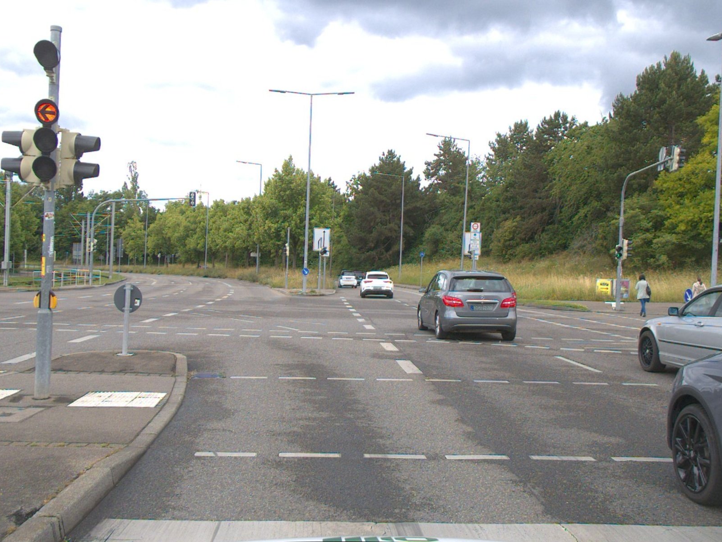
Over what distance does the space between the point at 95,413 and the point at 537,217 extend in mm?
66329

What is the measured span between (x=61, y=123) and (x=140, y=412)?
319cm

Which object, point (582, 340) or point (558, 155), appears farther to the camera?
point (558, 155)

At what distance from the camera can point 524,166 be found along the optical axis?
73282 mm

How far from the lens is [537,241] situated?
6916cm

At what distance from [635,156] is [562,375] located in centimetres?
4711

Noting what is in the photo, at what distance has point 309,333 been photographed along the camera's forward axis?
56.9 feet

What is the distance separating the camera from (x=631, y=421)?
765cm

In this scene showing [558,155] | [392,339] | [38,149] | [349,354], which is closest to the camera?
[38,149]

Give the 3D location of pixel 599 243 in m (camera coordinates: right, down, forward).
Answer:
(17.35, -1.93, 53.62)

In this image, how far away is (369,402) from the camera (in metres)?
8.43

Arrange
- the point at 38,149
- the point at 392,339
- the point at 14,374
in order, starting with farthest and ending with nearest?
the point at 392,339, the point at 14,374, the point at 38,149

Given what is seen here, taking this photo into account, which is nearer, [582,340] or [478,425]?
[478,425]

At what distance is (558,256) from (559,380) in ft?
194

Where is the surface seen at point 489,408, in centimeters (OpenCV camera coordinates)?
(143, 145, 815)

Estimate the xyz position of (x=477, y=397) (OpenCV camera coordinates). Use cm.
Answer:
(141, 146, 884)

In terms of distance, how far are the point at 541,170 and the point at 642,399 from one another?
2520 inches

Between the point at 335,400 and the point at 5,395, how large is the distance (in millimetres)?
3691

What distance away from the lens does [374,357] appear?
41.3 ft

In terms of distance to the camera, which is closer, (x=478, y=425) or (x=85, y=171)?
(x=478, y=425)

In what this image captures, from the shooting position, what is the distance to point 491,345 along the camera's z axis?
15246 mm

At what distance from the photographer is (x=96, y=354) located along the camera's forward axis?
11.0 metres

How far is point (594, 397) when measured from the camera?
9080 millimetres
